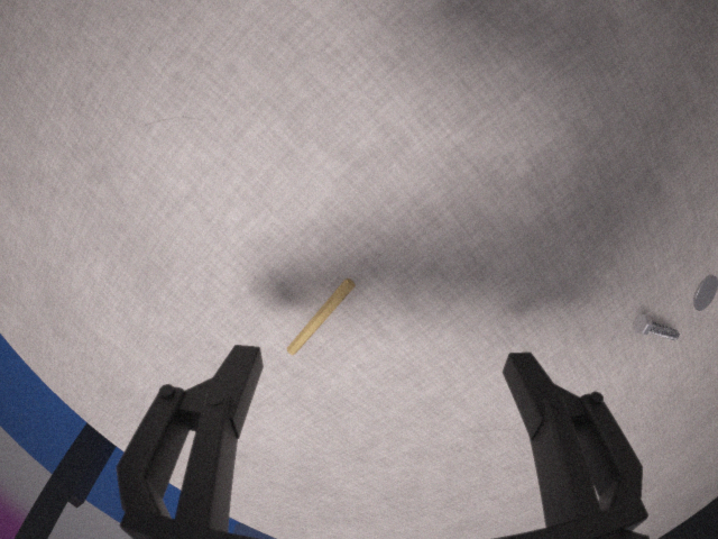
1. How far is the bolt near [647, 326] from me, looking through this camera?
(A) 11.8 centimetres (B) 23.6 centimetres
A
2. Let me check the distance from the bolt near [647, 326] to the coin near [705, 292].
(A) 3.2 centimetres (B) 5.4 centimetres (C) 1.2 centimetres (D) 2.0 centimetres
B
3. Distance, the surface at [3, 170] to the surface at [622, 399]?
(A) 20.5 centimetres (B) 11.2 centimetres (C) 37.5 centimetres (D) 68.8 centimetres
C
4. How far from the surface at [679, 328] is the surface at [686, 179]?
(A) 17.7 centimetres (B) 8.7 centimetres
B
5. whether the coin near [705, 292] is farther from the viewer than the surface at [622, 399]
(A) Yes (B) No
B
